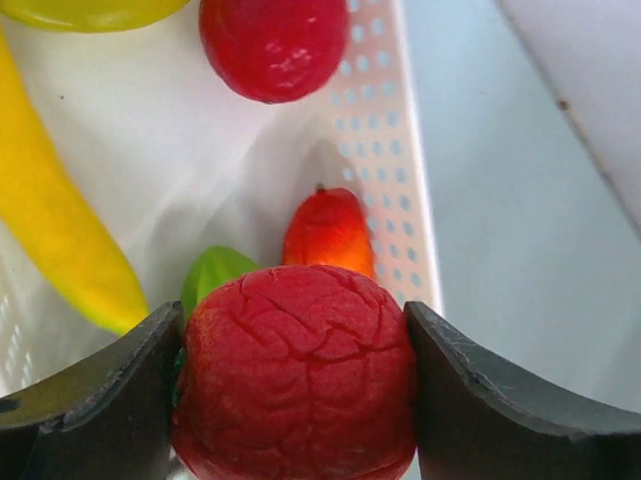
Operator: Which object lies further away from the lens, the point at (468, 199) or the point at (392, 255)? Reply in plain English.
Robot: Of the point at (468, 199) and the point at (392, 255), the one with the larger depth is the point at (468, 199).
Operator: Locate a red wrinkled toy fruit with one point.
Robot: (296, 381)
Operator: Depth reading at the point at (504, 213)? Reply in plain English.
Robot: The point at (504, 213) has a depth from the camera of 16.4 inches.
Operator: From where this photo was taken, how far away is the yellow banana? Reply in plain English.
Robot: In this image, the depth of the yellow banana is roughly 8.3 inches.
